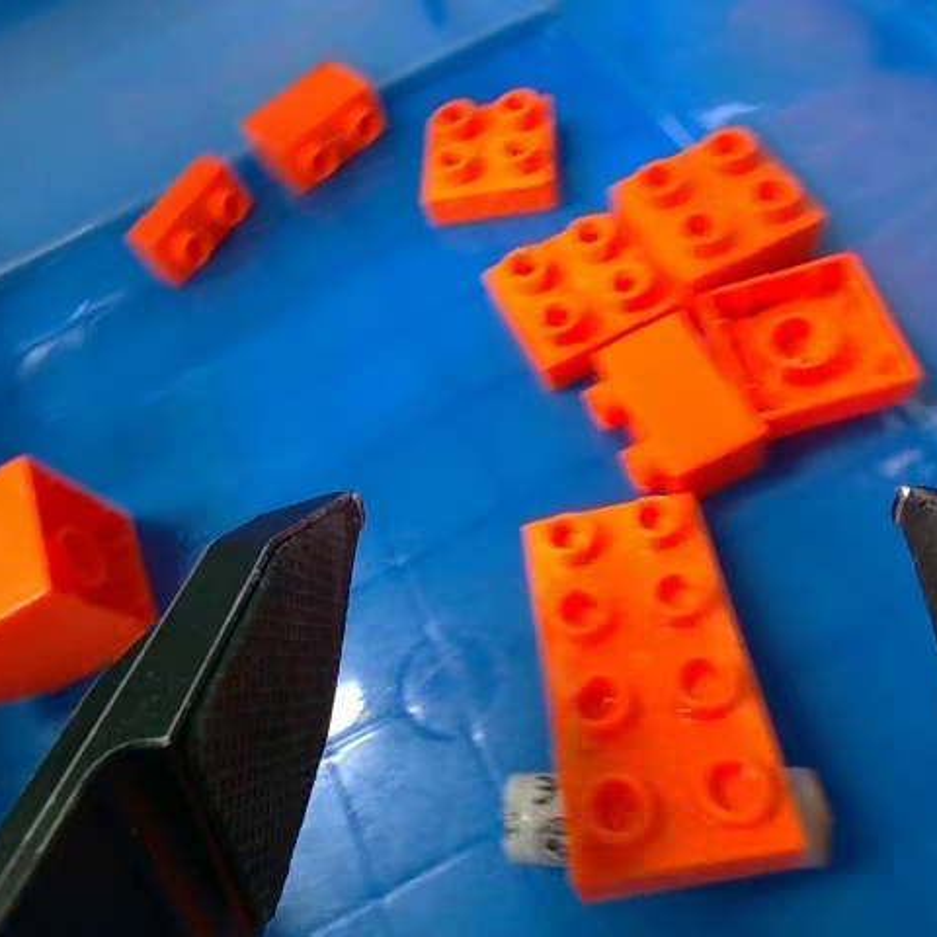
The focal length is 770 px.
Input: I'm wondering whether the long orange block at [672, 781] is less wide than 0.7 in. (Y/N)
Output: N
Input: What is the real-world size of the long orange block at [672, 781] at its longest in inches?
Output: 2.4 in
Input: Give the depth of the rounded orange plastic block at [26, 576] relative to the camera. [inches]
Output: 5.2 in
